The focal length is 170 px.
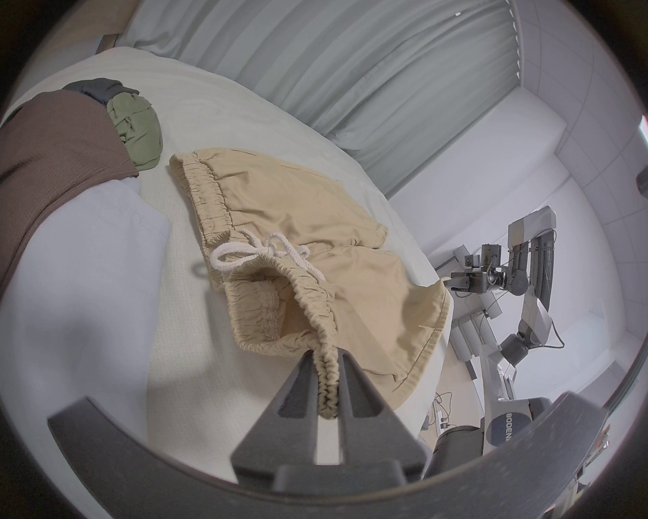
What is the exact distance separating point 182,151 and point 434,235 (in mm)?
2443

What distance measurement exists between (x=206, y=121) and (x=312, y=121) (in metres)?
1.11

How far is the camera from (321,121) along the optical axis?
1.06 meters

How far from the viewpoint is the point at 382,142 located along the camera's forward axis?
136.5cm

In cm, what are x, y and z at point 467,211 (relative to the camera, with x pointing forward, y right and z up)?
(174.1, 176.9, 59.9)

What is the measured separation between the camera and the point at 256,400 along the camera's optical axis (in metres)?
0.10

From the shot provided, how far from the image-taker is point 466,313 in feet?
6.51

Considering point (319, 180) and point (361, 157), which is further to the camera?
point (361, 157)

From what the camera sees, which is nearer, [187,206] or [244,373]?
[244,373]

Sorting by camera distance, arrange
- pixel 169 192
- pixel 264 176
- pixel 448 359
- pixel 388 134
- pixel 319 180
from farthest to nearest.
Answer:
1. pixel 448 359
2. pixel 388 134
3. pixel 319 180
4. pixel 264 176
5. pixel 169 192

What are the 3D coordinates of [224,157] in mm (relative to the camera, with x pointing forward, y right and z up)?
(188, -129, 132)

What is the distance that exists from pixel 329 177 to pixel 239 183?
14.65 inches

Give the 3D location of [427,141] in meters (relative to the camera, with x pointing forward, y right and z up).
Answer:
(1.449, 1.082, 1.247)

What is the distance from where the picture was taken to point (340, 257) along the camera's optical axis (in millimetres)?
252

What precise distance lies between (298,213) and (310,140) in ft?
2.27

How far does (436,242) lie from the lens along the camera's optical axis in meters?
2.03

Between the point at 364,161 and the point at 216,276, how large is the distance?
1.75 m

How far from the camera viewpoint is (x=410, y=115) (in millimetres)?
1153

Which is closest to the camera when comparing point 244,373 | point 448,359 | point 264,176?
point 244,373

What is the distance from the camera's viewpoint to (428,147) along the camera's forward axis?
5.011ft

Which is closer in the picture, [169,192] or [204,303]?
[204,303]

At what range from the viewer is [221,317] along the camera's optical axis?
0.390 ft

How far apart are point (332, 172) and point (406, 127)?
1339 mm
